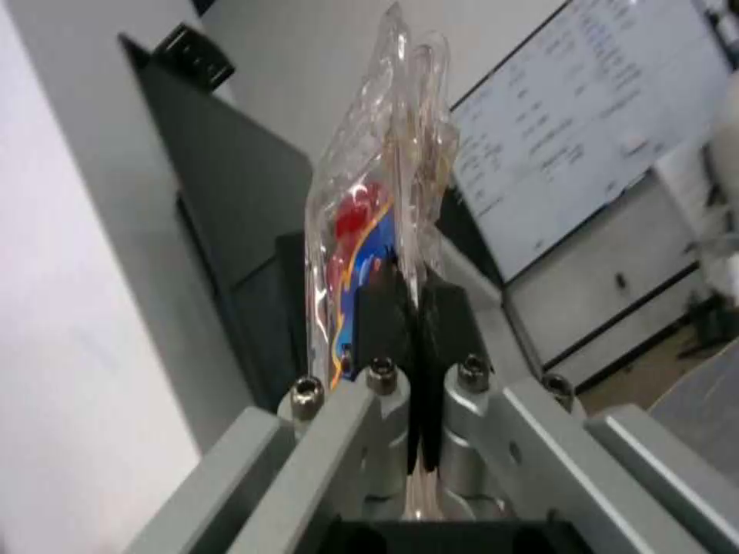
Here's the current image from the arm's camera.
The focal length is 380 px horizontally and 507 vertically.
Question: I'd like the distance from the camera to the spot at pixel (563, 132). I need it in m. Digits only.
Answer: 2.599

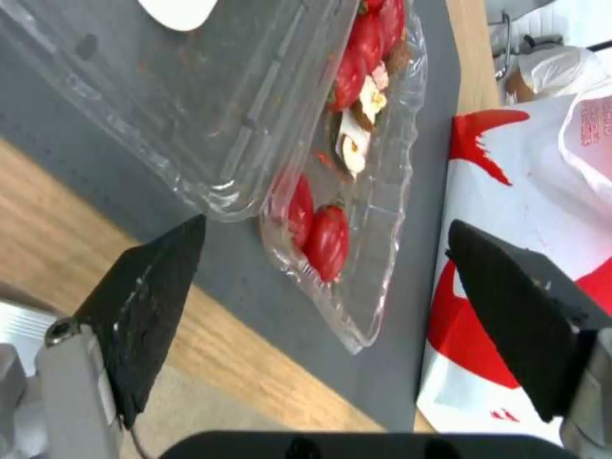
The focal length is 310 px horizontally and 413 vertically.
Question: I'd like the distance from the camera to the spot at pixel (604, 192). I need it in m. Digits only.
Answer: 0.207

